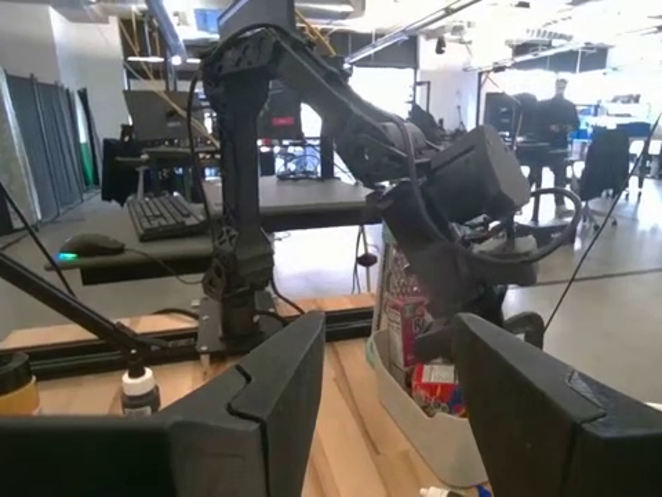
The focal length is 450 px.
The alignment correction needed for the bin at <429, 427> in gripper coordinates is 6.2 centimeters to the right and 26.4 centimeters down.
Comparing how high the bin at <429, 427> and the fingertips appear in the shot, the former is lower.
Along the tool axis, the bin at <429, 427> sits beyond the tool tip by 25.9 centimeters.
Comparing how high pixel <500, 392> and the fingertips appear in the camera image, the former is lower.
